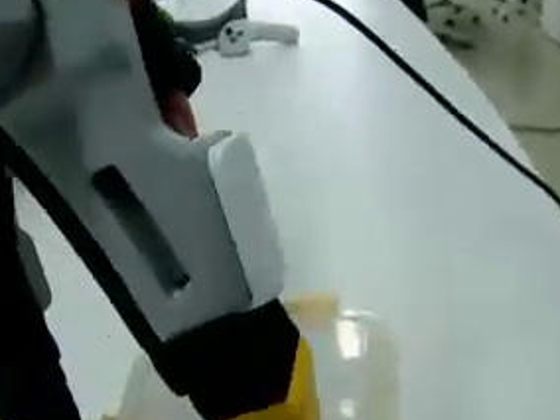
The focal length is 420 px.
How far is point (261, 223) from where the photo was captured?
0.241 ft

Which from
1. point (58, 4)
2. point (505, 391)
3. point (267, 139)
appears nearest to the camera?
point (58, 4)

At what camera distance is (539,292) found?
0.754 feet

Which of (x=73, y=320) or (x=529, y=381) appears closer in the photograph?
(x=529, y=381)

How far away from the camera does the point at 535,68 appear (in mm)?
2402

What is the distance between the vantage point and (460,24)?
316.6cm

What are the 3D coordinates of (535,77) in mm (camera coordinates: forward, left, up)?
(2277, -1600, 958)

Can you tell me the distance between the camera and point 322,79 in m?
0.527

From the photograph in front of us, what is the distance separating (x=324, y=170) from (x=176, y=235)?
0.302 m

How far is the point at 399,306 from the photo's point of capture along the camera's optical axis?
24.3 centimetres

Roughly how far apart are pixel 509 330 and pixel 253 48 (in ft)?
2.037

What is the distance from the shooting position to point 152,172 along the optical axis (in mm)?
67

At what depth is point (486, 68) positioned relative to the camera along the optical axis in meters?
2.417

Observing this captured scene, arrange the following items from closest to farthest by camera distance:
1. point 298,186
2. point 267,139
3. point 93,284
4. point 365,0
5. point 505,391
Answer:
point 505,391 → point 93,284 → point 298,186 → point 267,139 → point 365,0

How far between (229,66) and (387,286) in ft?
1.621

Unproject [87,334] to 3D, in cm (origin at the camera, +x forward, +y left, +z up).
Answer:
(27.3, 14.2, -8.3)

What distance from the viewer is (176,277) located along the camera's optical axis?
0.245 feet

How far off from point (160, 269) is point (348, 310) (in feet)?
0.625

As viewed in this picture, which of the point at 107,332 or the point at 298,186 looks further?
the point at 298,186

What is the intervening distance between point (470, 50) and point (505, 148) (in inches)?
111.24

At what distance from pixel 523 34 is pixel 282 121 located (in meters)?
3.585

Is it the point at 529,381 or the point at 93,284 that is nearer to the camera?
the point at 529,381

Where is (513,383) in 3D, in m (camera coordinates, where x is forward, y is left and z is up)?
(0.189, -0.128, -0.089)
